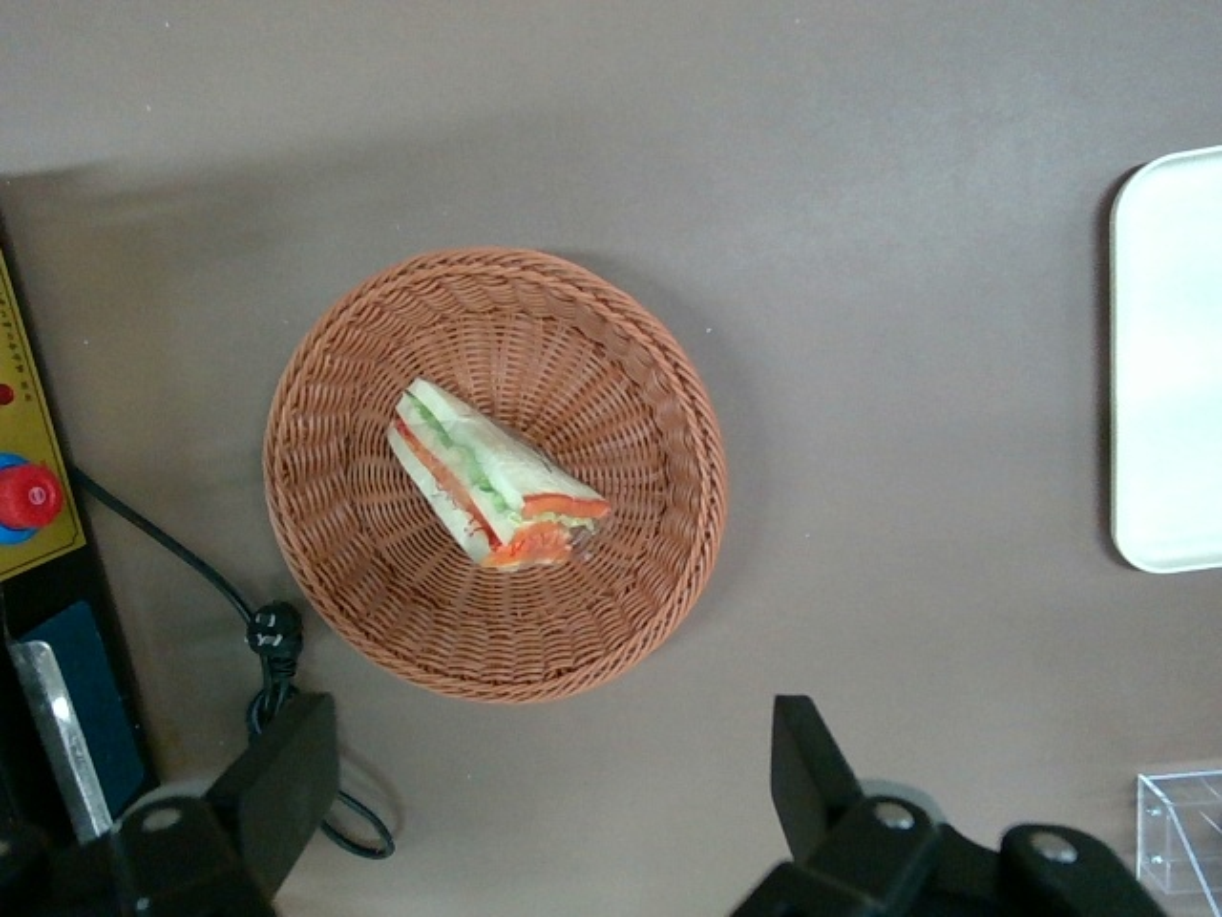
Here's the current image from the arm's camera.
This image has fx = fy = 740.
(1) Is a rightward sweep from the image centre the one that risks meeting the round reddish-brown basket @ (x=323, y=574)?
Solution: no
(2) Should a centred tool travel away from or towards the left side of the frame to grab the cream tray @ (x=1169, y=362)?
Solution: away from
(3) If the arm reached for the image centre instead of the round reddish-brown basket @ (x=323, y=574), which way would it be off from the round reddish-brown basket @ (x=323, y=574), right or left?
Solution: right
